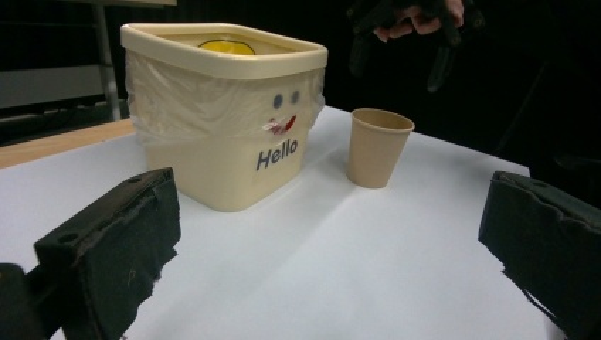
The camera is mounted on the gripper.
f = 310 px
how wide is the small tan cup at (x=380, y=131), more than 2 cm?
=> yes
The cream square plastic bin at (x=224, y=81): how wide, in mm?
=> Roughly 188 mm.
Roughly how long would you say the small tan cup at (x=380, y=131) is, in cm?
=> About 9.9 cm.
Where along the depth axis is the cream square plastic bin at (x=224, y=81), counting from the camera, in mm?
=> About 237 mm from the camera.
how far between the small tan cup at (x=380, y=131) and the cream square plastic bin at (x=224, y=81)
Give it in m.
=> roughly 0.176 m
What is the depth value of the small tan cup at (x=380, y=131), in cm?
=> Depth: 33.3 cm.
